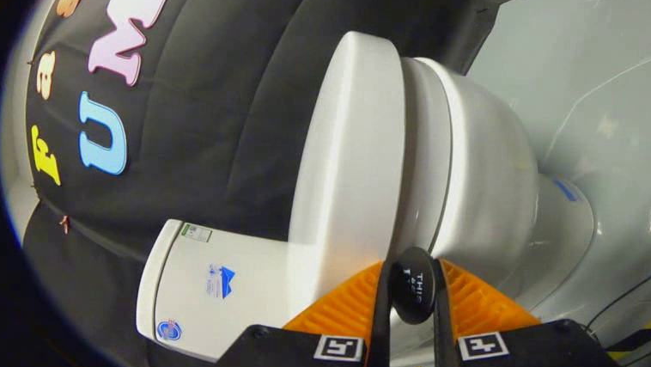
(1) Nearer to camera: the pale glossy floor @ (629, 88), or the white tank @ (216, 285)?
Solution: the pale glossy floor
(2) Between the surface at (336, 5) and the surface at (590, 140), which is at greater depth?
Solution: the surface at (336, 5)
(3) please estimate depth for the black cloth booth wall @ (242, 54)
[centimetres]
Solution: 66.0 cm
(4) How far does the surface at (258, 316) lie from the point of view of this shot in centimetres?
Solution: 36.7 cm
(5) What distance is there between the pale glossy floor @ (629, 88) and the white tank @ (216, 285) in centimetres?
Solution: 66.4 cm
(6) What's the camera depth reading for the surface at (570, 154) in centimetres?
Solution: 26.0 cm
(7) Say the depth of the surface at (209, 128). [centimetres]
Solution: 77.5 cm
